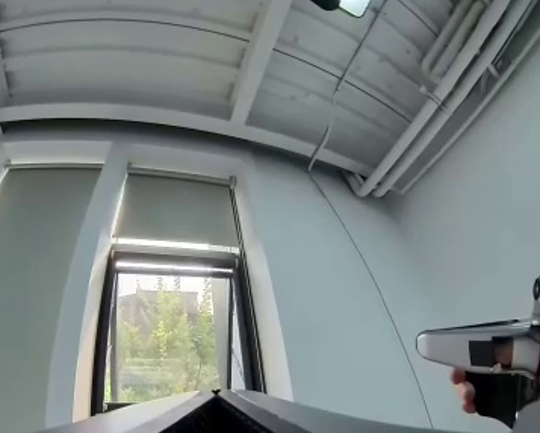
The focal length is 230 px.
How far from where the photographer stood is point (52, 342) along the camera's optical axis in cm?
56.4

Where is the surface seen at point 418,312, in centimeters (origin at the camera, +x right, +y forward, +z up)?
(104.2, 139.4, -59.0)

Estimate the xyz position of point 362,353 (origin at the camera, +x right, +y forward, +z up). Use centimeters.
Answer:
(46.9, 95.6, -62.0)

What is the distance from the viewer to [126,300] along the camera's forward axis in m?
1.025

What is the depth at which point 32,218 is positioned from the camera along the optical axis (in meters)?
0.879

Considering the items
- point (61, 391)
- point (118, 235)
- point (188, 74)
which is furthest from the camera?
point (188, 74)

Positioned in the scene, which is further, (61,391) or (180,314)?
(180,314)

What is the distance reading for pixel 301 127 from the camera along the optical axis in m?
1.889

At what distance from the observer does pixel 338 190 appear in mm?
2007

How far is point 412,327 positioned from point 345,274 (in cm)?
58.1

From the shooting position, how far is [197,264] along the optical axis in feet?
3.992

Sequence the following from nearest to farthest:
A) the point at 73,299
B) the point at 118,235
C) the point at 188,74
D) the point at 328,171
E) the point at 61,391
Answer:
1. the point at 61,391
2. the point at 73,299
3. the point at 118,235
4. the point at 188,74
5. the point at 328,171

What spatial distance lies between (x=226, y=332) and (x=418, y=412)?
118.7cm

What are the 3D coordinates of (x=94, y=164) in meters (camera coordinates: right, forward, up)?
(-1.127, 1.281, 0.412)

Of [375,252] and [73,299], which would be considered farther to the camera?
[375,252]

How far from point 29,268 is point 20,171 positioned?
84.8cm

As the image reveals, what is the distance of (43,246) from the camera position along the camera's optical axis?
2.668ft

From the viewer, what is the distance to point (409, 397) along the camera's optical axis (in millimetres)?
899

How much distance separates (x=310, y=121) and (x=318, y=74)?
36.0 centimetres

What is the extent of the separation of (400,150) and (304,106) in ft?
2.743

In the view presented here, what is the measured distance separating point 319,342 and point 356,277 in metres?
0.536

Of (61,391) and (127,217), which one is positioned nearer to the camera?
(61,391)

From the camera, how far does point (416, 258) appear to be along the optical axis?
190.0cm
